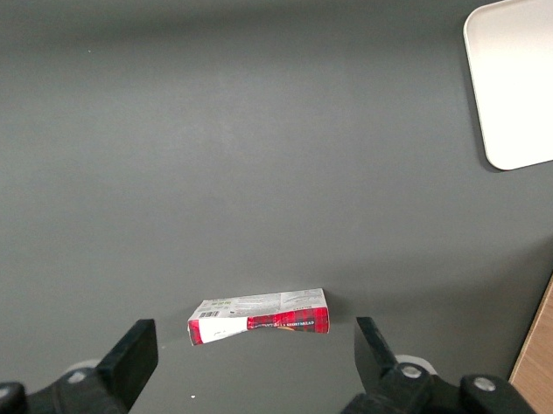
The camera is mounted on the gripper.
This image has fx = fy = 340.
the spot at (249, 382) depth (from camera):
61 cm.
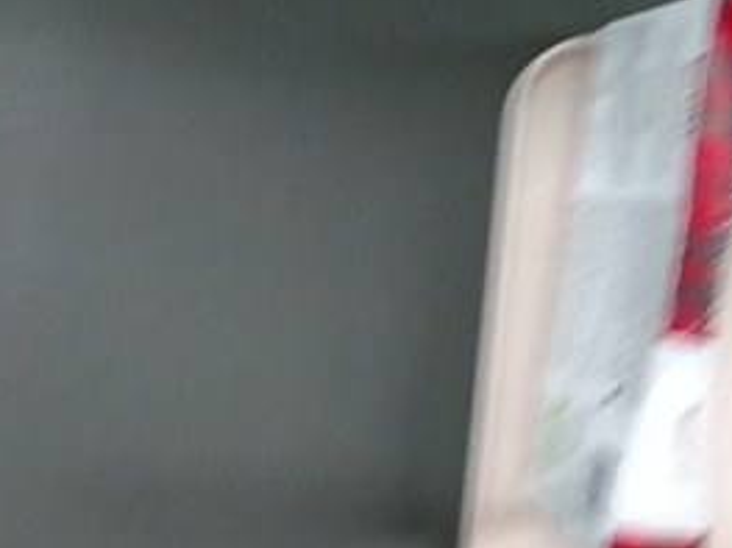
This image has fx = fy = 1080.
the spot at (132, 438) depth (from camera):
46 cm.
